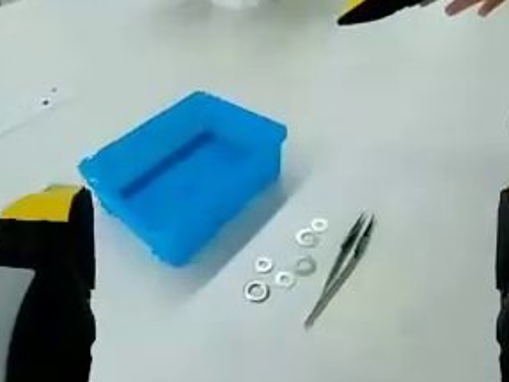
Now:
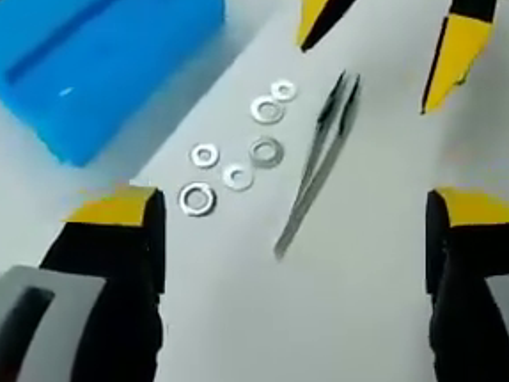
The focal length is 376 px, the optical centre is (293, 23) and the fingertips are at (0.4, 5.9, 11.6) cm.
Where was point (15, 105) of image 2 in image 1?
[126, 216]
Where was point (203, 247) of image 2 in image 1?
[258, 321]
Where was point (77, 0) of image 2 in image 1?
[168, 146]
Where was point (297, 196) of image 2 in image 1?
[323, 291]
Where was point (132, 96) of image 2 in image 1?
[214, 224]
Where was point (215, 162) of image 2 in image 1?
[270, 269]
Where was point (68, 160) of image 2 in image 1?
[167, 261]
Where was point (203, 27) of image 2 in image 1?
[263, 180]
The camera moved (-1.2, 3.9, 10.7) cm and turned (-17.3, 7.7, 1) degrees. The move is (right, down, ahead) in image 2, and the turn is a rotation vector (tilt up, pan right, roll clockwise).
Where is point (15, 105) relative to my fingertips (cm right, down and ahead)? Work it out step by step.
Match in image 1: (126, 216)
Lens distortion: too large to triangulate
Depth ≈ 13.9 cm
Right of the camera ≈ -13.2 cm
Down from the camera ≈ 3.9 cm
Offset = (right, down, depth) - fingertips = (-13.2, 3.9, 13.9) - (0.4, 5.9, 11.6) = (-13.6, -2.0, 2.3) cm
Would closing now pinch that exact spot? no
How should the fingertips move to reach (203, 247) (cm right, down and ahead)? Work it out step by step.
Match in image 1: (258, 321)
Lens distortion: too large to triangulate
Depth ≈ 14.6 cm
Right of the camera ≈ -4.1 cm
Down from the camera ≈ 10.2 cm
Offset = (right, down, depth) - fingertips = (-4.1, 10.2, 14.6) - (0.4, 5.9, 11.6) = (-4.5, 4.3, 3.0) cm
Would closing now pinch that exact spot? no
